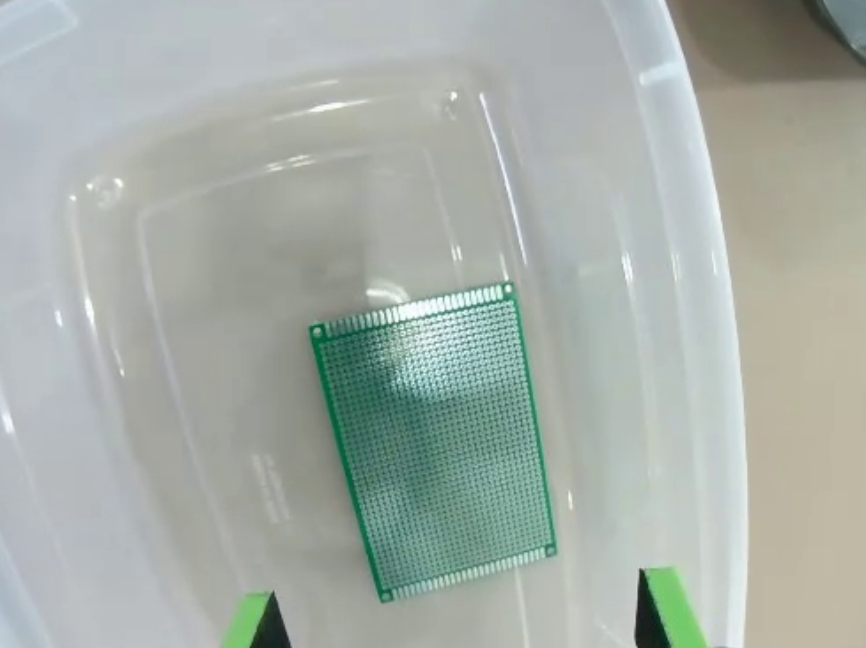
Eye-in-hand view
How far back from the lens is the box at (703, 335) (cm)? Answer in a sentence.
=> Looking through the camera, the box at (703, 335) is about 16.1 centimetres away.
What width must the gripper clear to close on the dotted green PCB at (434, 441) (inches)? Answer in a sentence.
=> A gripper closing on the dotted green PCB at (434, 441) needs an opening of about 3.1 inches.
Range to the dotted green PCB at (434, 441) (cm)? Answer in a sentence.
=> From the viewpoint of this photo, the dotted green PCB at (434, 441) is 25.4 centimetres away.
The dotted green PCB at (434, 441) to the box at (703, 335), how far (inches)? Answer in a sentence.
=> The estimated distance from the box at (703, 335) to the dotted green PCB at (434, 441) is 4.8 inches.
